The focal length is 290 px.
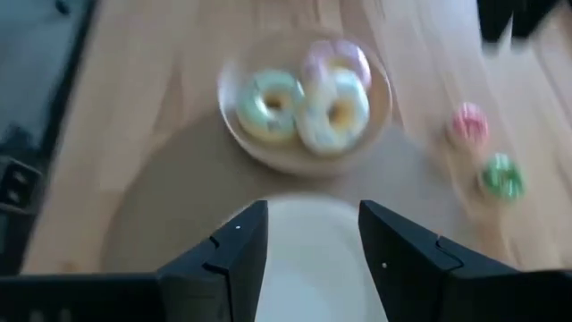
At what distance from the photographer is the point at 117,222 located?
0.288m

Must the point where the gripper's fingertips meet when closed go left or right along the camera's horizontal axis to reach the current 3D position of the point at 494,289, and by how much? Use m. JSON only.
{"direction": "right", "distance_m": 0.022}

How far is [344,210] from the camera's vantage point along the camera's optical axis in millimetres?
287

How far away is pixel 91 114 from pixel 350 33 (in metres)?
0.359

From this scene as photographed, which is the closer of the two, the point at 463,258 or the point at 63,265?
the point at 463,258

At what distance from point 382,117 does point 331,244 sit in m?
0.152

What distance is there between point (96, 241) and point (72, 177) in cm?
7.9

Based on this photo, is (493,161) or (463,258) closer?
(463,258)

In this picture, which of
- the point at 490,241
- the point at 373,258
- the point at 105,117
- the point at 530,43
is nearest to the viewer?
the point at 373,258

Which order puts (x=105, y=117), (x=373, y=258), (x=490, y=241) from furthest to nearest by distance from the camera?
(x=105, y=117), (x=490, y=241), (x=373, y=258)

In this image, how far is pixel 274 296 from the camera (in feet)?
0.862

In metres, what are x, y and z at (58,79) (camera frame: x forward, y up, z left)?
(0.364, 0.104, 0.296)

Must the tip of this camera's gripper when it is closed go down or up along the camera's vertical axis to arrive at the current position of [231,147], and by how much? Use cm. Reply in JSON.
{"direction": "up", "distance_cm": 3.4}

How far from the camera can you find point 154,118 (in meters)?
0.343

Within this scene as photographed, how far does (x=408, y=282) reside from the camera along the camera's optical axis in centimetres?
7.1

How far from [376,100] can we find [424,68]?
117 mm

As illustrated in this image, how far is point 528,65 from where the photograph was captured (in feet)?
1.358

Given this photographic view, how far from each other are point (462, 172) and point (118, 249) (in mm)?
377

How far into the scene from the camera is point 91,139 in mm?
327

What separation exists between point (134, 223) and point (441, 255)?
29.7 centimetres

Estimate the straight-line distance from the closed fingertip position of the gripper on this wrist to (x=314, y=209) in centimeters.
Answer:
18.3

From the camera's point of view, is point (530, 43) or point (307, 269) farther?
point (530, 43)

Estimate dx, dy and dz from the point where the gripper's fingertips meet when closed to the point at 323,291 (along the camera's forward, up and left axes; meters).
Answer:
(0.158, -0.102, -0.019)

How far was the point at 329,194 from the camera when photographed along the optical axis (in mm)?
312

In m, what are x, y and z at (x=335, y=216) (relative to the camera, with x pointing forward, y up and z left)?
(0.287, -0.054, -0.044)

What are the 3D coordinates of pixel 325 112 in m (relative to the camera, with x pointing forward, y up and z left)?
(0.295, 0.049, -0.035)

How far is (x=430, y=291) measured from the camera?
0.062m
